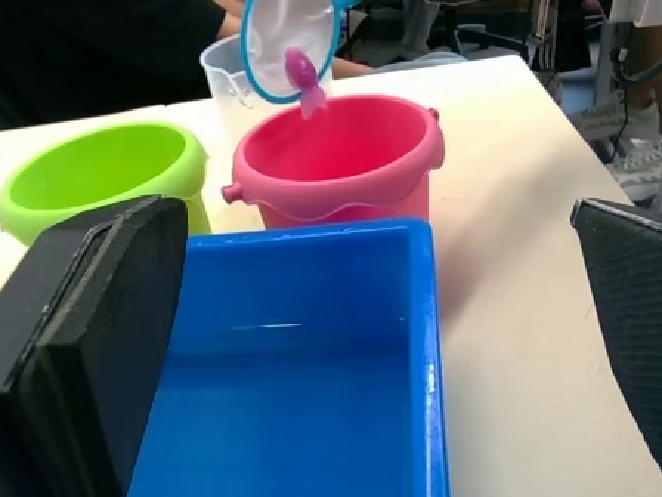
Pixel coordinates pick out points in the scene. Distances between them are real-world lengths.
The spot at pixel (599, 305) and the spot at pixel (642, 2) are 0.219 meters apart.
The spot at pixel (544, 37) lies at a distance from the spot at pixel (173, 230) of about 0.273 meters.
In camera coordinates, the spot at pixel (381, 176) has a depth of 0.270 meters.
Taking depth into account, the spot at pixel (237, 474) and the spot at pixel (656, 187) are 1.445 meters apart.
